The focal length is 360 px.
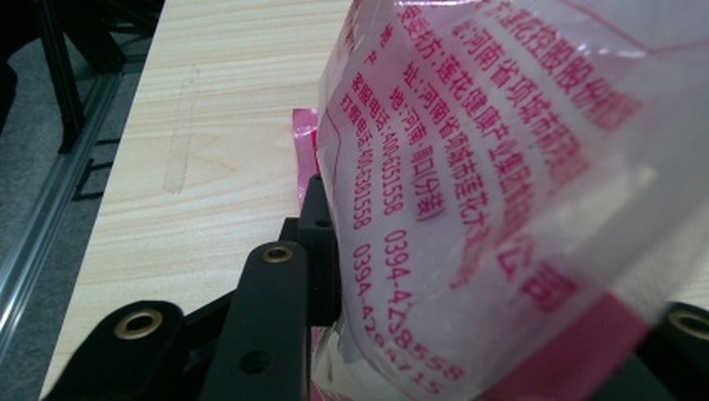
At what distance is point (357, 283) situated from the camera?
74mm

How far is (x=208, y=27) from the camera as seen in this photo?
23.0 cm

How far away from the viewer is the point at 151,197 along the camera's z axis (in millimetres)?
162

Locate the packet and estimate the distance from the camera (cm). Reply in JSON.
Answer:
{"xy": [502, 192], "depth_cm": 5.9}

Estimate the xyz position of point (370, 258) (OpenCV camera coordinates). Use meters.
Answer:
(0.003, 0.012, 0.074)

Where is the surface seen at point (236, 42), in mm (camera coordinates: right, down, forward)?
(-72, -96, 220)

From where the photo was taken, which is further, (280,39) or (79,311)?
(280,39)

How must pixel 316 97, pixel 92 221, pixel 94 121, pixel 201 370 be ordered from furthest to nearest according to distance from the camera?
1. pixel 94 121
2. pixel 92 221
3. pixel 316 97
4. pixel 201 370

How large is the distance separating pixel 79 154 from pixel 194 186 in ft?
3.641

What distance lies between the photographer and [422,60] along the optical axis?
77 mm

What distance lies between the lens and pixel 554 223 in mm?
53

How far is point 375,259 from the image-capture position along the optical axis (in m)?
0.072

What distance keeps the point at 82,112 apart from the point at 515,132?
1338 millimetres

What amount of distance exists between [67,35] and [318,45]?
130.0 centimetres

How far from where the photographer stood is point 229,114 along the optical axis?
0.187m

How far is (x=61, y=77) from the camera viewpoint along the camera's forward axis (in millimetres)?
1006

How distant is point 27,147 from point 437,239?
4.492 feet

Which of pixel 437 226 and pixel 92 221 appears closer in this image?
pixel 437 226
